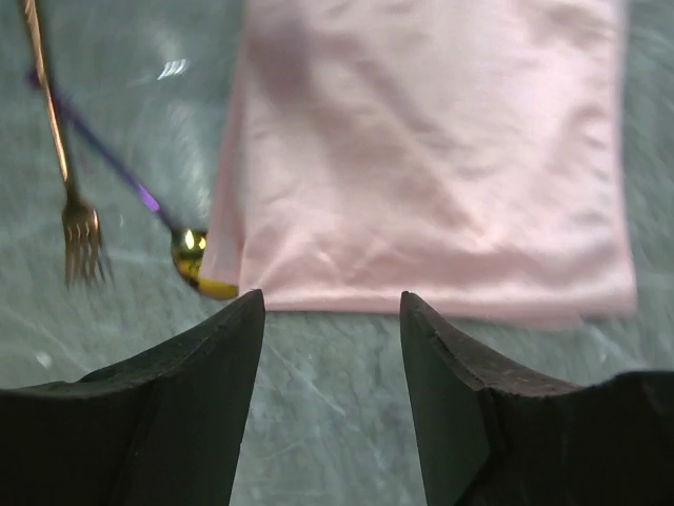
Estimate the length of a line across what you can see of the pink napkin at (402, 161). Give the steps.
Actual size ≈ 27.4 cm
Opposite edges: (222, 161), (619, 161)
Size in the image = 619 − 222 = 397 px
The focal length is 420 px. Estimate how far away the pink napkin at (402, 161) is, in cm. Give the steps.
Depth = focal length × actual size ÷ size in the image = 420 × 27.4 ÷ 397 = 29.0 cm
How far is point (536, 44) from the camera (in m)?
0.283
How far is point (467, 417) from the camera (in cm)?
6.5
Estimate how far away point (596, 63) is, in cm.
28.3
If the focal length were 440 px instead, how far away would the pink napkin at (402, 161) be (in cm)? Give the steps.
Depth = focal length × actual size ÷ size in the image = 440 × 27.4 ÷ 397 = 30.4 cm
